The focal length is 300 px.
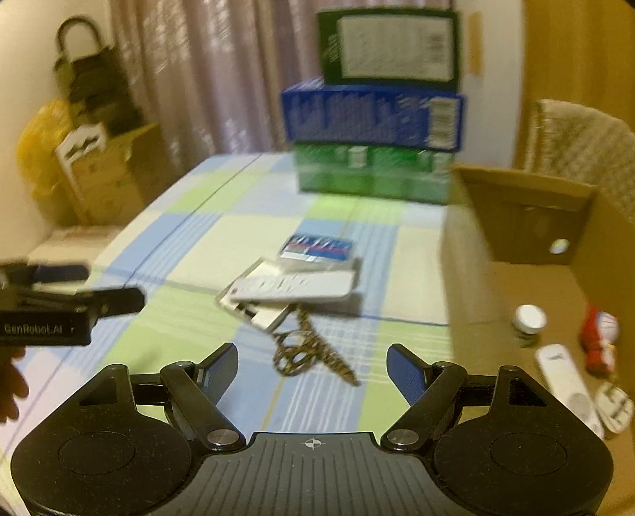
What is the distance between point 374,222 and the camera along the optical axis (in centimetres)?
44.8

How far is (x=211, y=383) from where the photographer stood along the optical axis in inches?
3.58

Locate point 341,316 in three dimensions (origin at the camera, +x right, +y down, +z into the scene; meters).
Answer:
(0.025, 0.061, 0.317)

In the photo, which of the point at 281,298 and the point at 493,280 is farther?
the point at 281,298

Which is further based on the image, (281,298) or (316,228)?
(316,228)

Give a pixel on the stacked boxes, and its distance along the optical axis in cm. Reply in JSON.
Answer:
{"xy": [373, 101], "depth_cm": 39.8}

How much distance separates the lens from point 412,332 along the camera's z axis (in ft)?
0.956

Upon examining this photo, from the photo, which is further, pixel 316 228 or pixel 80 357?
pixel 316 228

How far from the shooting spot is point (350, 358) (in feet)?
0.904

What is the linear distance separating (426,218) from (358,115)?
7.31 inches

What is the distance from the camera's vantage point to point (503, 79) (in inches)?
21.76

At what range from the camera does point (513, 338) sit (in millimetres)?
123

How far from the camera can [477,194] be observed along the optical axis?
1.001ft

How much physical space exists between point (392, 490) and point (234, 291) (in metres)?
0.326

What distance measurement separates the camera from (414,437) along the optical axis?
0.181 feet

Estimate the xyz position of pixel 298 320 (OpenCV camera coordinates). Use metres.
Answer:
(-0.020, 0.065, 0.317)

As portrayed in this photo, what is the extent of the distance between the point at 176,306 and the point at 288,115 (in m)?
0.330

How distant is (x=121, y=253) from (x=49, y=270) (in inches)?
11.91

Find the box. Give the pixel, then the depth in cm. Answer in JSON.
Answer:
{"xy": [514, 287], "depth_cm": 31.6}
